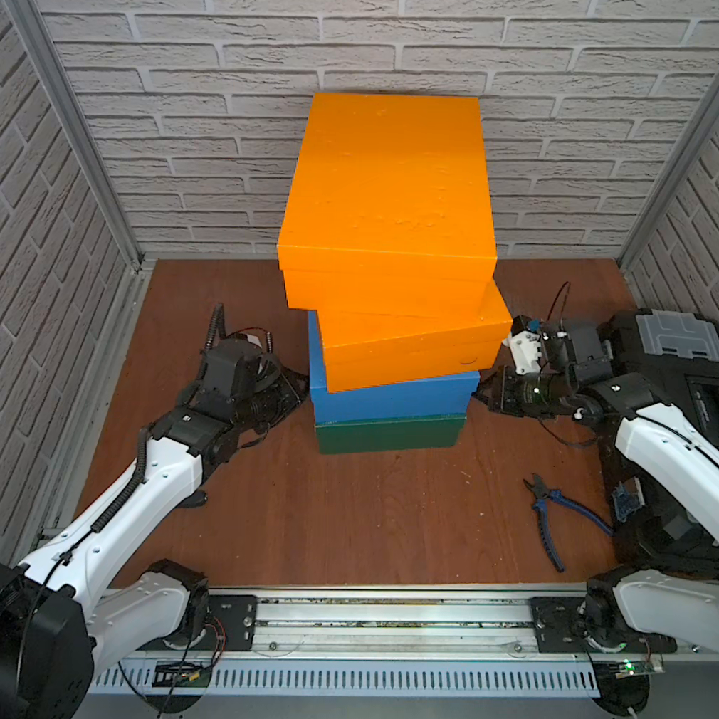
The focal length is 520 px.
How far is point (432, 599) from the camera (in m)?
0.790
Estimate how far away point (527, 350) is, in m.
0.756
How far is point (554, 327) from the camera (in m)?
0.649
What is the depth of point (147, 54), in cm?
90.3
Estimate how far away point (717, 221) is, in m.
0.966
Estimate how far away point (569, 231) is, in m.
1.217
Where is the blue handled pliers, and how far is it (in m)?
(542, 493), 0.872 m
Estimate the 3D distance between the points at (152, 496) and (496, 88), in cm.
87.3
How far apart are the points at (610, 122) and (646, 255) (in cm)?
35.9
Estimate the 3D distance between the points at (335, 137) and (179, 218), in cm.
60.4
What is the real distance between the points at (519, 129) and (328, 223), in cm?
59.9
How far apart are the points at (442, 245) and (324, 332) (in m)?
0.185
